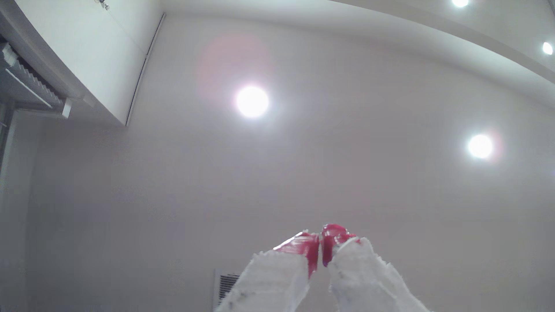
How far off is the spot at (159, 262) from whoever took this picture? That's 0.941 m.
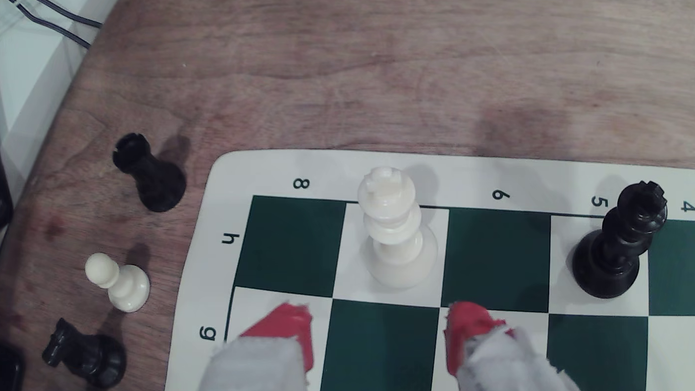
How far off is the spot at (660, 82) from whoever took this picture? That's 0.228 m.
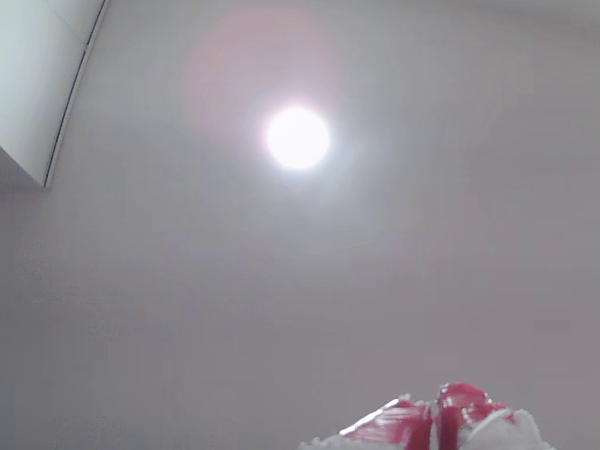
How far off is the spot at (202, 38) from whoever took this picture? That's 1.114 m.
